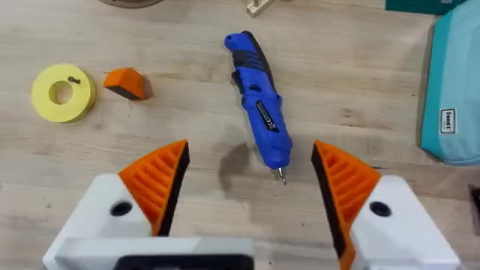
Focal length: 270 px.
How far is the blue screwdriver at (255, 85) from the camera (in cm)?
38.2
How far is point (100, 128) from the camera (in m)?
0.416
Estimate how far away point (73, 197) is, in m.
0.407
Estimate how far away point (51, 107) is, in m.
0.405
